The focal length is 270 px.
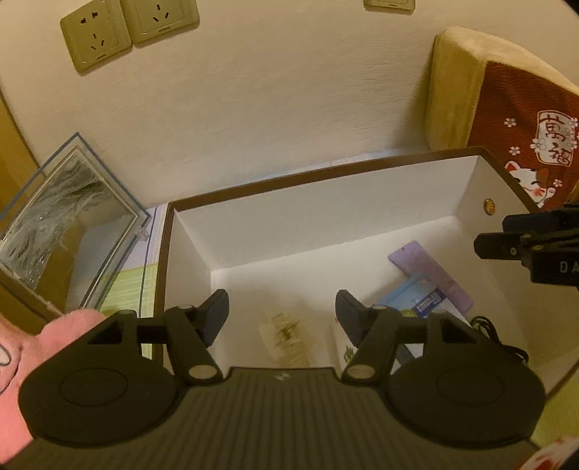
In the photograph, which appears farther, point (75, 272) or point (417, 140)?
point (417, 140)

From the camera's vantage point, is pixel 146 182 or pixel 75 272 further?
pixel 146 182

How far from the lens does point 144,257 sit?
0.338 meters

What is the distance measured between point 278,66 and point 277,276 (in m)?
0.261

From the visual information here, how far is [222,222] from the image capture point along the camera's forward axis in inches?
9.94

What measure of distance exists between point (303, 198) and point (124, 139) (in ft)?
0.866

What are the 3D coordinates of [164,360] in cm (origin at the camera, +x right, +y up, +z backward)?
(-7.4, -8.2, -14.4)

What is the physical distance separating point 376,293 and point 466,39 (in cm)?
34.5

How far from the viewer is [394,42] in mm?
294

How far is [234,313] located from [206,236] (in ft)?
0.289

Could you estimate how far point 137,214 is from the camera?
35.7cm

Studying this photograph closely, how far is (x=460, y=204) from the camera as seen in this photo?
0.986 ft

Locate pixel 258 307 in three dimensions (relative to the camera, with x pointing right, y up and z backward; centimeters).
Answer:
(-2.6, -8.2, -27.8)

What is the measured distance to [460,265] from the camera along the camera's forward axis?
27.3 cm

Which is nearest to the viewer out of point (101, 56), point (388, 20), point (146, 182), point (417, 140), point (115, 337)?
point (115, 337)

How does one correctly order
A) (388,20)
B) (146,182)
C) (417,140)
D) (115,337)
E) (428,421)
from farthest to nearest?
(417,140), (146,182), (388,20), (115,337), (428,421)

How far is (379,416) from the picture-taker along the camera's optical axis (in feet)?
0.145

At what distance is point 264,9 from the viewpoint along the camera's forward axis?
0.240 meters

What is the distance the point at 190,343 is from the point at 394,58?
0.420 m

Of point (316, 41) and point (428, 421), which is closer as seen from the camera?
point (428, 421)

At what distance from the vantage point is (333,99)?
0.352 m

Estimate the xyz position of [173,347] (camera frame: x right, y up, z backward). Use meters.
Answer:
(-0.033, -0.035, -0.071)

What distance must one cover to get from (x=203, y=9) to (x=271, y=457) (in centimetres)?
36.1
